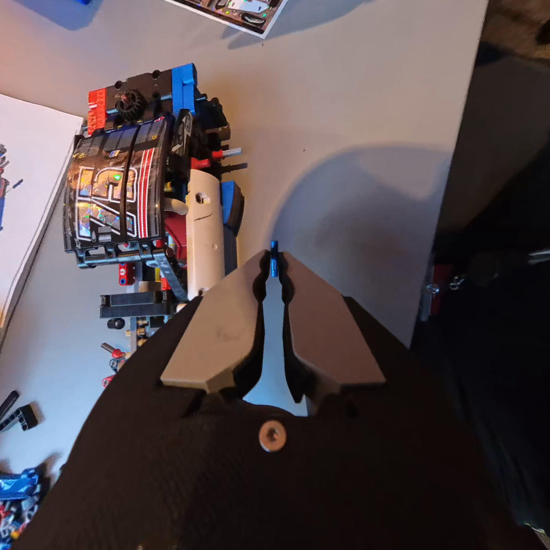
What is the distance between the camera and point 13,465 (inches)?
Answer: approx. 9 in
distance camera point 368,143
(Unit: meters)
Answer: approx. 0.18 m
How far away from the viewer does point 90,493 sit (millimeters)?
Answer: approx. 42 mm
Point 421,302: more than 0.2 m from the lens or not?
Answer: no
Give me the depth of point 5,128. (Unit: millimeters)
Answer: approx. 260 mm
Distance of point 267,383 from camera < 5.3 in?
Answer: no
